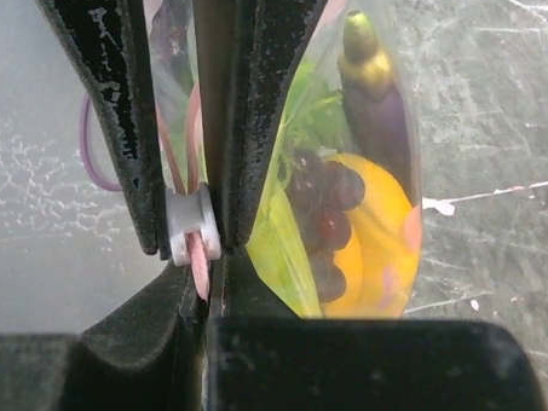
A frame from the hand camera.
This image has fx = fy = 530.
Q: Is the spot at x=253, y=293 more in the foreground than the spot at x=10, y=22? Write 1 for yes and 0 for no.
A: 1
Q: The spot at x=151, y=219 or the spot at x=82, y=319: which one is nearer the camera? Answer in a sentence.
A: The spot at x=151, y=219 is closer to the camera.
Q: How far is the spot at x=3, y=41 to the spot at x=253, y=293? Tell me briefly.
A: Best guess: 0.59 m.
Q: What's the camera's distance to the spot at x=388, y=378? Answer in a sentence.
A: It's roughly 0.03 m from the lens.
